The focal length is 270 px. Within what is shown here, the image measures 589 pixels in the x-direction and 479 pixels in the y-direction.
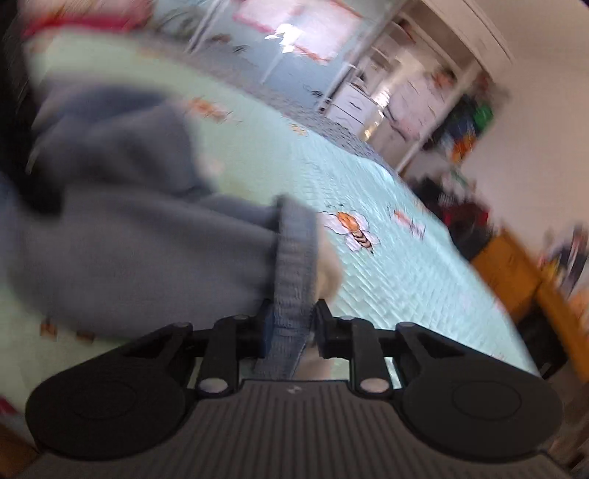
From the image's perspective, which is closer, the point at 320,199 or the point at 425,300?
the point at 425,300

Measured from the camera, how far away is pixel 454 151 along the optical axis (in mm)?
2349

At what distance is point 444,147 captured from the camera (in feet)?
8.131

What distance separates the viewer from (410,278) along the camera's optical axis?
408 millimetres

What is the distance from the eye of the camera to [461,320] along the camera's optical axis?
1.342 ft

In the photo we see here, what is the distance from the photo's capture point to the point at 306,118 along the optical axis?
112.7 centimetres

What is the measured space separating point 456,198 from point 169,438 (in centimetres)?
228.3

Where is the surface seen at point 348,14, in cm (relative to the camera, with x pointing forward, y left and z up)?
(172.3, -43.7, 191.8)

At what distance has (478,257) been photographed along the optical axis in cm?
127.2

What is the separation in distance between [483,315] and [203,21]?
259.0 centimetres

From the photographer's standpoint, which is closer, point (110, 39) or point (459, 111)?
point (110, 39)

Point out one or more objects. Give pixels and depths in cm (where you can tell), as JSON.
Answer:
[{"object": "ribbed cuff", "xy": [294, 251]}, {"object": "sleeve", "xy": [147, 258]}, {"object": "bed", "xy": [387, 295], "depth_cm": 32.4}]

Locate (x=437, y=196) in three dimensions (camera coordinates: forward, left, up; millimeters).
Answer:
(1765, -1001, 312)

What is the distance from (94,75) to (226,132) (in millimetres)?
301

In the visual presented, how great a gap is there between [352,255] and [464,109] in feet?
9.347

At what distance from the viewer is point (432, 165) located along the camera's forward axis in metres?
2.558

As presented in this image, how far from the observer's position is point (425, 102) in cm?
262.2

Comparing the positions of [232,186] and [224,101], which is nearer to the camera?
[232,186]
